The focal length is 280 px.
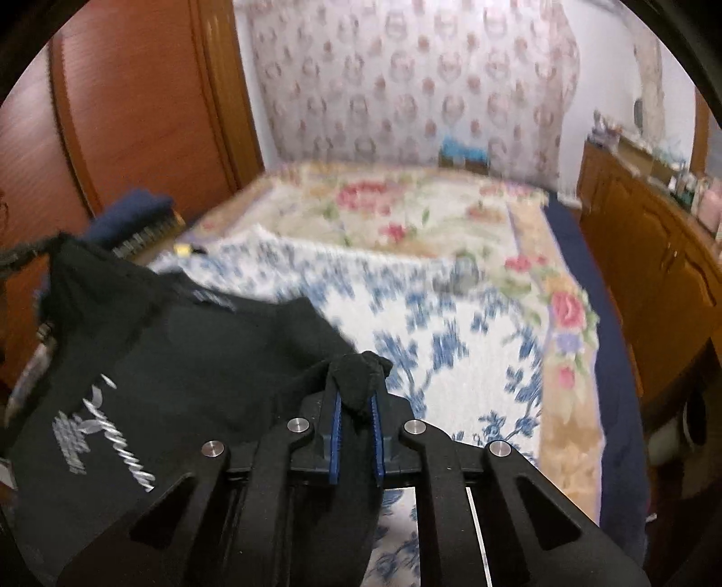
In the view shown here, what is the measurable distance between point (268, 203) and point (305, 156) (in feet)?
3.825

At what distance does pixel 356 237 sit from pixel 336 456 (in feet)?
2.519

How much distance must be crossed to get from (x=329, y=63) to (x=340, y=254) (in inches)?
63.40

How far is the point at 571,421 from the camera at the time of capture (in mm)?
339

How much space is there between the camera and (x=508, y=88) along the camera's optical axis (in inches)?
44.54

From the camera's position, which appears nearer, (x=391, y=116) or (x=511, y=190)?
(x=511, y=190)

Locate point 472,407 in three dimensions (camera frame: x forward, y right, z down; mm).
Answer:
(161, 78, 71)

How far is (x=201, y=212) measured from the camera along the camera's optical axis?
1.060 meters

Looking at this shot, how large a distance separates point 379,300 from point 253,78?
2.270 m

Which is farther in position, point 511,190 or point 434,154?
point 434,154

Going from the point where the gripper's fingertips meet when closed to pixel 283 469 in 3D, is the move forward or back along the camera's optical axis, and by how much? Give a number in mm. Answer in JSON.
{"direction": "back", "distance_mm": 70}

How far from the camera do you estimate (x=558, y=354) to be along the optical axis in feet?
1.436

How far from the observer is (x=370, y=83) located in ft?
4.662

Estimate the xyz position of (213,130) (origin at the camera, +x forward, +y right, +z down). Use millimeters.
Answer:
(986, -641, -770)

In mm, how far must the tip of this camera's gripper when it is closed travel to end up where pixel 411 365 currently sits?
74

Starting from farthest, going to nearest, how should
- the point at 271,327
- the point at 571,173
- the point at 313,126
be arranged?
the point at 313,126, the point at 571,173, the point at 271,327

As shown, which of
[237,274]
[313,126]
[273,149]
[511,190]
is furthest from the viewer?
[273,149]

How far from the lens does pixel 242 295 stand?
0.869ft

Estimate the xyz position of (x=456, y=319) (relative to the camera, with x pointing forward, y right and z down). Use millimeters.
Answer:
(215, 84, 17)

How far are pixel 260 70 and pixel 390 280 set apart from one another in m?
2.048

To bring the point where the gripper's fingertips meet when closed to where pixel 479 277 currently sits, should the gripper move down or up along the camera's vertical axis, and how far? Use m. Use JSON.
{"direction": "up", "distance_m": 0.084}

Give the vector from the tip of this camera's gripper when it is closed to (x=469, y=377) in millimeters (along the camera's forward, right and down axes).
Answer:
(48, 80, 18)

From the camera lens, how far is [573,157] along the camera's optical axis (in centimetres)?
122.9

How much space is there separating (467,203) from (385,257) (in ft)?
1.541

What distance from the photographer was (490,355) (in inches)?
7.35

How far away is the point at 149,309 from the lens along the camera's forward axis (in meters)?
0.244

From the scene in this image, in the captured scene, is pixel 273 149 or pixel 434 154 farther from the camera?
pixel 273 149
